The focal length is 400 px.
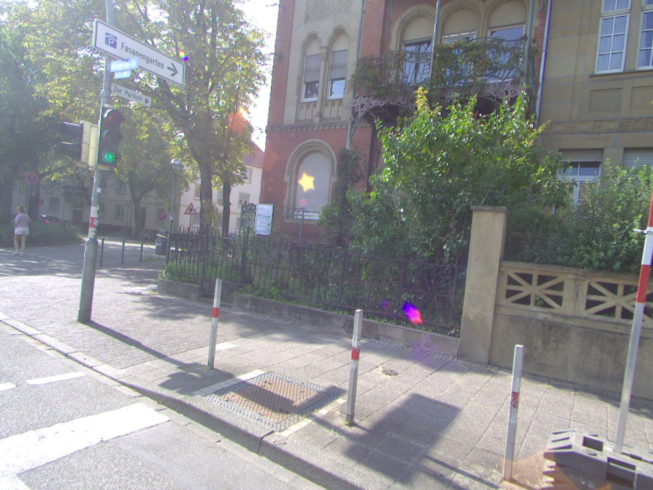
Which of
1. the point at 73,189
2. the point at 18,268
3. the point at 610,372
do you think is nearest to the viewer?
the point at 610,372

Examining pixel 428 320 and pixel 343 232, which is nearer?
pixel 428 320

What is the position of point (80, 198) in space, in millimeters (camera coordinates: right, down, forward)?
(-30272, -5525, 51020)

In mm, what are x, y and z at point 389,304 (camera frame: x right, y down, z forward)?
(1122, 1014, 7028)

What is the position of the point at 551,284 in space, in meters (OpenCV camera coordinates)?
(2.88, 0.49, 5.03)

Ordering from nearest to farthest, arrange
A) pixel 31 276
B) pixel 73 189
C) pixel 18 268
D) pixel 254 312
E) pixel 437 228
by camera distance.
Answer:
pixel 437 228 < pixel 254 312 < pixel 31 276 < pixel 18 268 < pixel 73 189

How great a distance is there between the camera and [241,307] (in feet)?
24.7

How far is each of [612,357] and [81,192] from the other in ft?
195

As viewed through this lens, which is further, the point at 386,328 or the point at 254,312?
the point at 254,312

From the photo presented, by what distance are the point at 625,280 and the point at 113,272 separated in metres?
12.4

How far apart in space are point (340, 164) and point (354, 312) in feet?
18.1

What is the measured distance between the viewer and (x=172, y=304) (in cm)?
788

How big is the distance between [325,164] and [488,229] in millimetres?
9227

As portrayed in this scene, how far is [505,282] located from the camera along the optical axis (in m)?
5.30

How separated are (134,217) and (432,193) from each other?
5012 centimetres

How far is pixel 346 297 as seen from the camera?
260 inches

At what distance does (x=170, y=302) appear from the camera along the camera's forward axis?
26.2ft

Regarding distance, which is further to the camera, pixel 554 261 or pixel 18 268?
pixel 18 268

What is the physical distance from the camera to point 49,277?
10.4 metres

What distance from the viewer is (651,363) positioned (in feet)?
14.4

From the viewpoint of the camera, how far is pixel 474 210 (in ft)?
17.8

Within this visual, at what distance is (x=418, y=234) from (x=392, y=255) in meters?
0.60

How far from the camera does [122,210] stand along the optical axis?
52223 millimetres
